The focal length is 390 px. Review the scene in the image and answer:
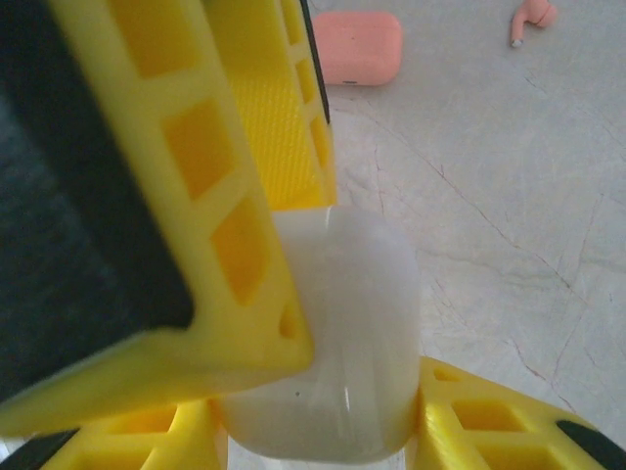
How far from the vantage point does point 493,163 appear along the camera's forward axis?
235 mm

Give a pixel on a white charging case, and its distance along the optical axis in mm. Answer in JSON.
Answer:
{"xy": [338, 332], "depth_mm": 61}

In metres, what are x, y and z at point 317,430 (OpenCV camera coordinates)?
(0.002, 0.034, 0.067)

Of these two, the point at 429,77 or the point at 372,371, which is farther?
the point at 429,77

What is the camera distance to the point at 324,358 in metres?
0.06

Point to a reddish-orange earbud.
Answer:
(531, 15)

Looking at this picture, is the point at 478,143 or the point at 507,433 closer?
the point at 507,433

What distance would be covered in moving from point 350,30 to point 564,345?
0.23m

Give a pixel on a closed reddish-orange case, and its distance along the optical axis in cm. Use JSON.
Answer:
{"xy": [361, 48], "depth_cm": 23.2}

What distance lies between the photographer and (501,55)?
0.24 metres

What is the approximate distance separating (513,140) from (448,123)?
4.0 centimetres

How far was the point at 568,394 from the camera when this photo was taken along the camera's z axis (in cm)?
21.6

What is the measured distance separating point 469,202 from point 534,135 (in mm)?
58

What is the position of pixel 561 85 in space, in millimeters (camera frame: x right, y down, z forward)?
(156, -93, 235)

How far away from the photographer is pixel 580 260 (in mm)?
223

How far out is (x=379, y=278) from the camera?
6.1 centimetres

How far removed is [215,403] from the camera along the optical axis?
72 millimetres

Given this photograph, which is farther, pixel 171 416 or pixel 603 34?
pixel 603 34

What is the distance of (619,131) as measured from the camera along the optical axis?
228 millimetres
